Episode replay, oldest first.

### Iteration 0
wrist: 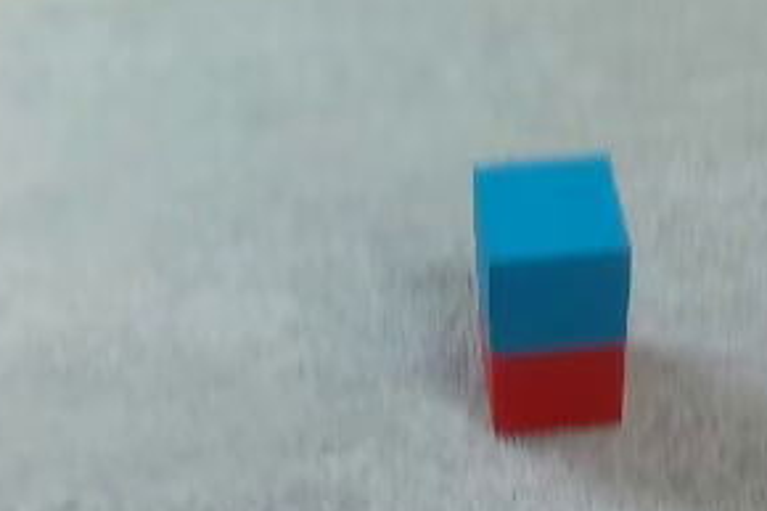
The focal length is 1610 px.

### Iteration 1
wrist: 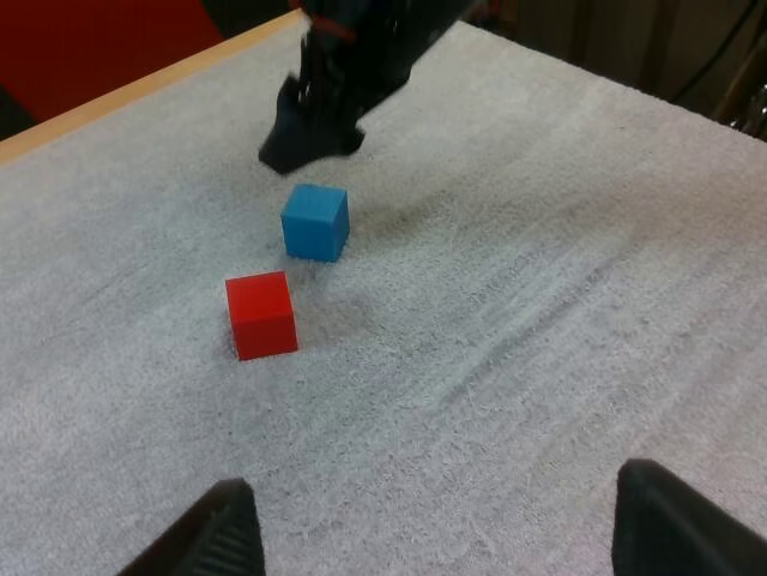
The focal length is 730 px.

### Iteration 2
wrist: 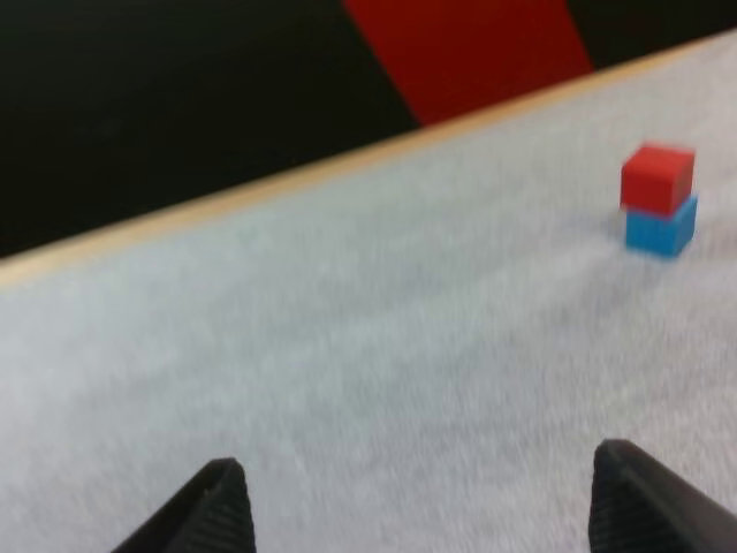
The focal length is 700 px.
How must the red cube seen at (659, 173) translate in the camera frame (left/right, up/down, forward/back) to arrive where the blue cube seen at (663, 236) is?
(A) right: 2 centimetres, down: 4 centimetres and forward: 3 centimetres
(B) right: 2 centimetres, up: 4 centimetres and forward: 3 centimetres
A

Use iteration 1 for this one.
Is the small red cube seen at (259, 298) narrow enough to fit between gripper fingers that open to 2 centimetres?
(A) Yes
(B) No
B

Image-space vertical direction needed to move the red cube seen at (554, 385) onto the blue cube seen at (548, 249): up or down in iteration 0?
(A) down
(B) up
B

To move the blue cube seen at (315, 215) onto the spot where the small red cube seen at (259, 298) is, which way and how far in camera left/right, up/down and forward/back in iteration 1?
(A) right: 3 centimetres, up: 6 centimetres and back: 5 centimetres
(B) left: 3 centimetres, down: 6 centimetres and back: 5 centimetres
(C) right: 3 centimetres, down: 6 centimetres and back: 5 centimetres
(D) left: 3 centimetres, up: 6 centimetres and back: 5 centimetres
B

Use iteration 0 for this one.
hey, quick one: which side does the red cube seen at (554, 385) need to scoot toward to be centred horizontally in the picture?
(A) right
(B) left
B

